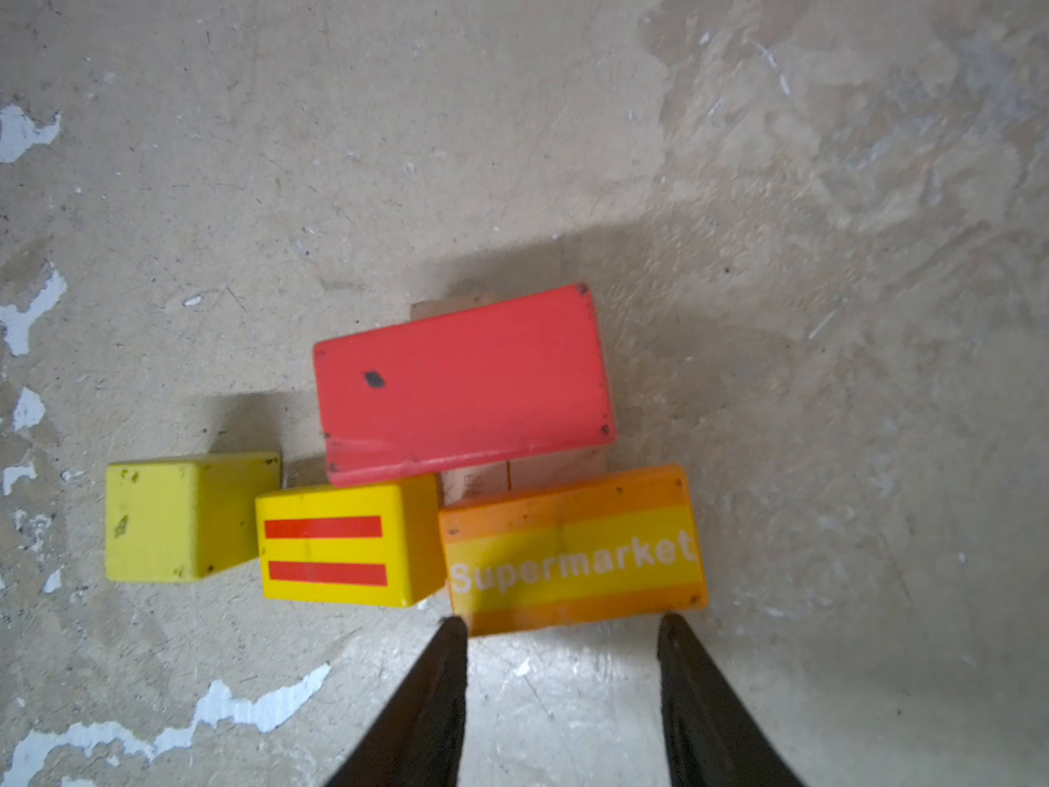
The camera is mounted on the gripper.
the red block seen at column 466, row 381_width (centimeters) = 2.9
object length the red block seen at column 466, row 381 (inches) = 2.3
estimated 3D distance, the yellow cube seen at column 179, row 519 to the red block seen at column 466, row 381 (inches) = 3.6
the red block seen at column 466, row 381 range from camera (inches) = 3.4
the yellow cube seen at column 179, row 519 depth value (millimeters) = 115
